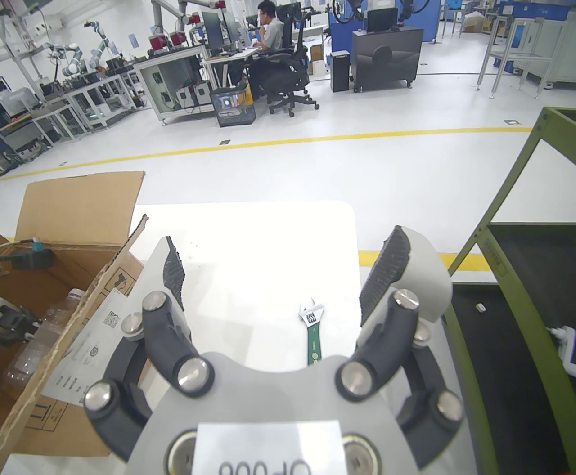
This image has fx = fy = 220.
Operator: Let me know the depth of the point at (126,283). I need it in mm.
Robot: 272
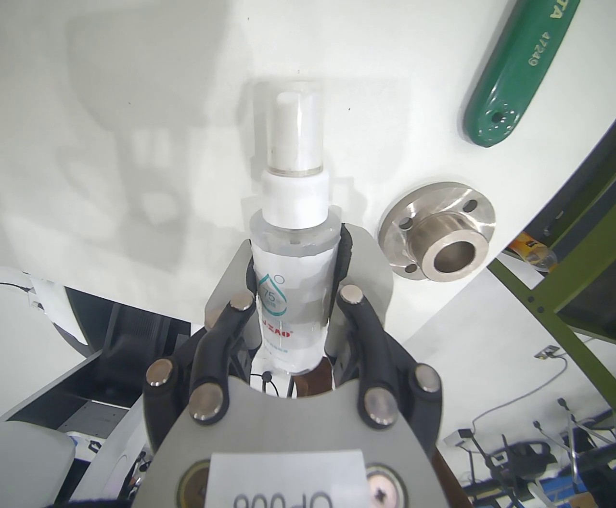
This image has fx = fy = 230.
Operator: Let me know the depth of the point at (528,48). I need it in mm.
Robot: 69
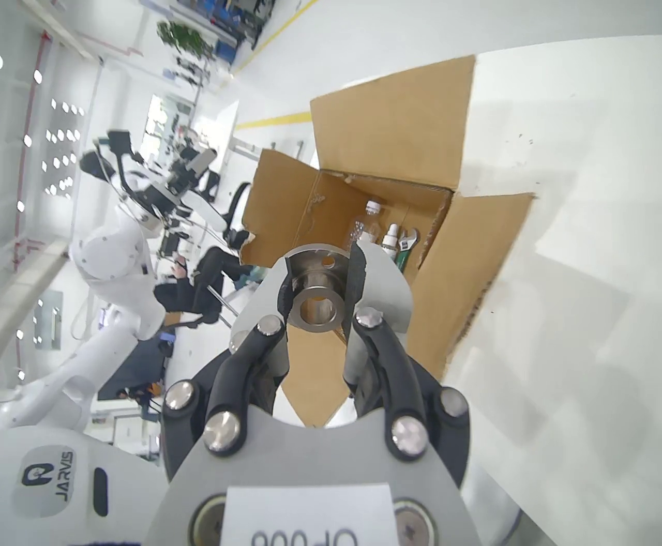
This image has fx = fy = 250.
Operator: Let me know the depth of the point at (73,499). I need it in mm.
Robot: 236
